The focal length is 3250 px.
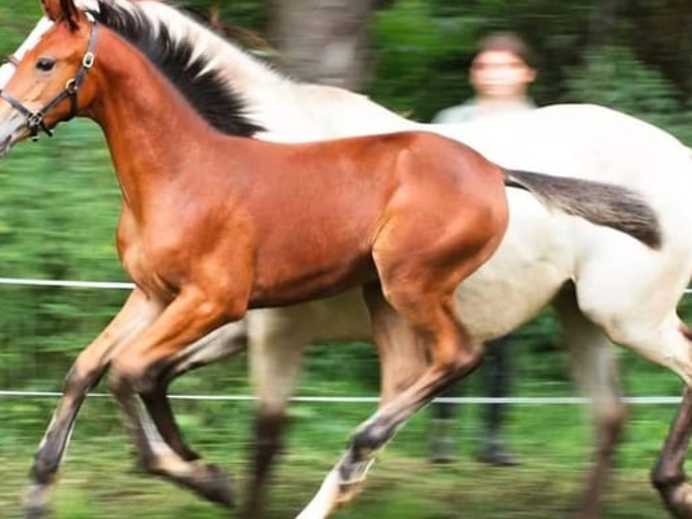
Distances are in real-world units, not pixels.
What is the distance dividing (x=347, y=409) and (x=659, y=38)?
6917mm

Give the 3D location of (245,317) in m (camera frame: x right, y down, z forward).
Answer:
(-0.37, 0.21, 11.82)

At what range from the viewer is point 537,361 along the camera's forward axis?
52.7ft

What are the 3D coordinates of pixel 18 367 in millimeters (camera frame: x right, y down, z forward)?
(-1543, 507, 15292)

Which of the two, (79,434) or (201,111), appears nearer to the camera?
(201,111)

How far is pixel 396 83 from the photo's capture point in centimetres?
2055

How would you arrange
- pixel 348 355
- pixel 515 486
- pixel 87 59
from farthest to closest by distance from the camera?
pixel 348 355 → pixel 515 486 → pixel 87 59

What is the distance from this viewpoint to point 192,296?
34.9 ft

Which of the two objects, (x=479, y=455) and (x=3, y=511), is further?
(x=479, y=455)

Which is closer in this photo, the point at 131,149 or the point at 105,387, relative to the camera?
the point at 131,149

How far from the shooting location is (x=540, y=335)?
16104 mm

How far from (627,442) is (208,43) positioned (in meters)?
3.96

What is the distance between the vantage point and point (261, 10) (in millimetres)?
20103

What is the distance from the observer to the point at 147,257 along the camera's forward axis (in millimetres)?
10873

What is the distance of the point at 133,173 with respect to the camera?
36.4 feet

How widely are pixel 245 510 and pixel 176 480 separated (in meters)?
0.55

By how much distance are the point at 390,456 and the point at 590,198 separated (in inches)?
131

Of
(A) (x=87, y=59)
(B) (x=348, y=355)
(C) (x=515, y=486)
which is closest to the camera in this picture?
(A) (x=87, y=59)

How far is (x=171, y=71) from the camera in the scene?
11.4 m

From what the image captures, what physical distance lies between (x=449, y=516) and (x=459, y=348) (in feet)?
4.57

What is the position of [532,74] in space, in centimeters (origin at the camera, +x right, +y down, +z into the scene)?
(78, -78, 1367)

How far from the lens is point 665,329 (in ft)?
38.7

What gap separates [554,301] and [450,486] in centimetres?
127
